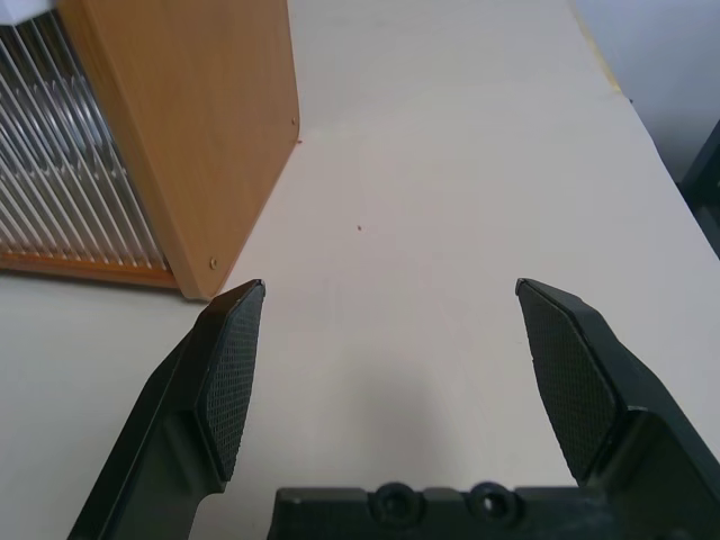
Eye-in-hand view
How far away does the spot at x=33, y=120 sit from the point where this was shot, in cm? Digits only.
15.4
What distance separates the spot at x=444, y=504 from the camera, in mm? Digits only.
62
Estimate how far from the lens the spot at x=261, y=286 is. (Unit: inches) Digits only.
4.1
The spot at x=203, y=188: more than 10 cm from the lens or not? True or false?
true
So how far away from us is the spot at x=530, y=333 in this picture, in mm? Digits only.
101
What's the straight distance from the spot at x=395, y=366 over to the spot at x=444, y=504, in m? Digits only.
0.119
